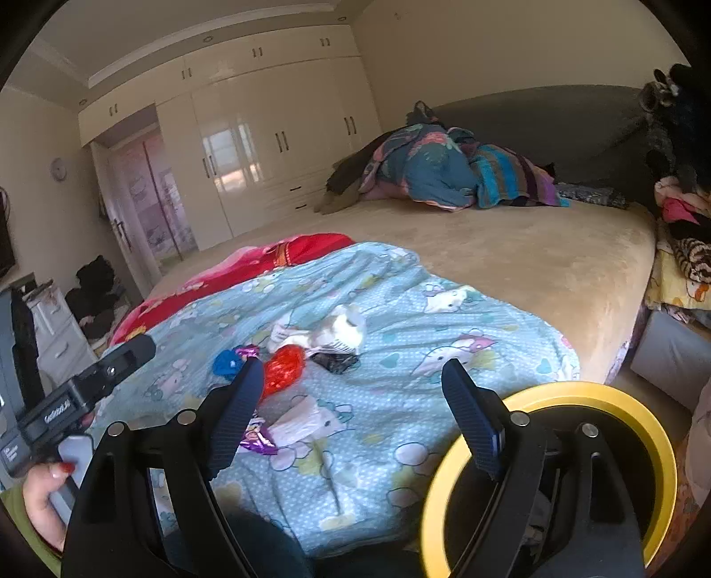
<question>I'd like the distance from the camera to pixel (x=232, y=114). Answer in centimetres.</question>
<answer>217.4cm</answer>
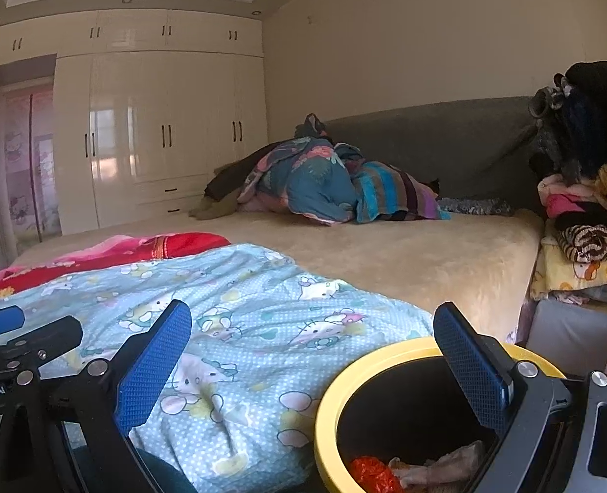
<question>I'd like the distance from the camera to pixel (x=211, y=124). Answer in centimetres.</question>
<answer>289.5cm</answer>
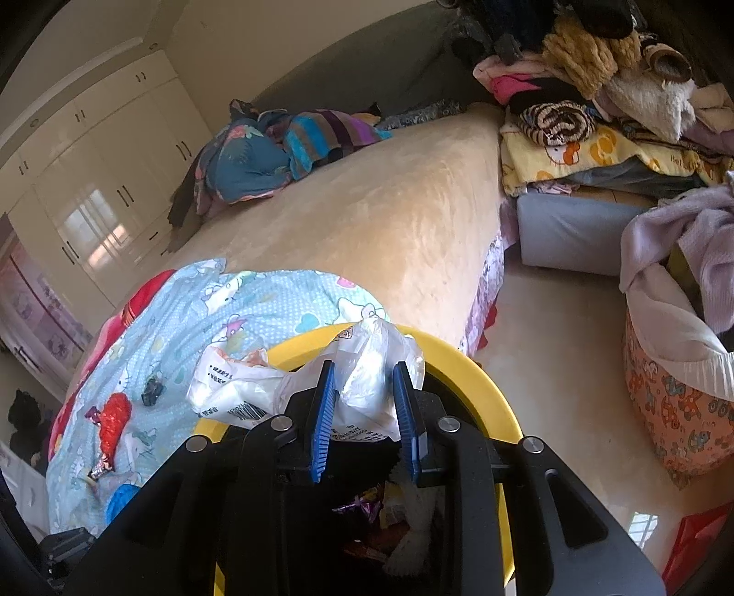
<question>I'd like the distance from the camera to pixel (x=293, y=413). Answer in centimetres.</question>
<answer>8.7cm</answer>
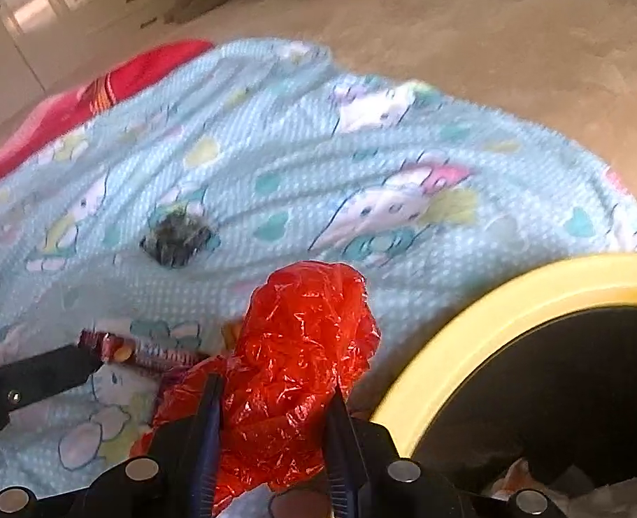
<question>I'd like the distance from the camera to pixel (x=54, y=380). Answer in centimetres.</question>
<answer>14.9cm</answer>
